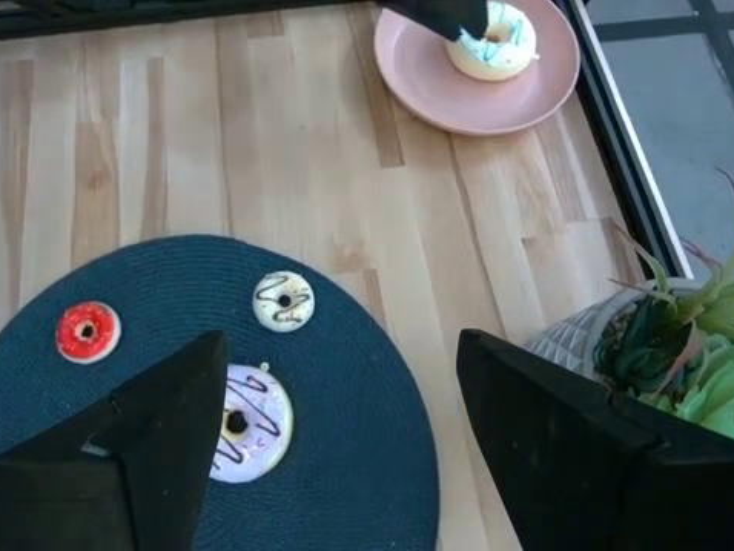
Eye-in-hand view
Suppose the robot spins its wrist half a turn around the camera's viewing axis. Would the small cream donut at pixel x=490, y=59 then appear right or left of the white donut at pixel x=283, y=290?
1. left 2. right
1
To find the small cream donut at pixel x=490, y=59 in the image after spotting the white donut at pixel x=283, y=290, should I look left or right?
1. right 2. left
1
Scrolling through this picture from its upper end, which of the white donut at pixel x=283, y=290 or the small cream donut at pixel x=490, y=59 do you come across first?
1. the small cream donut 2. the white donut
1
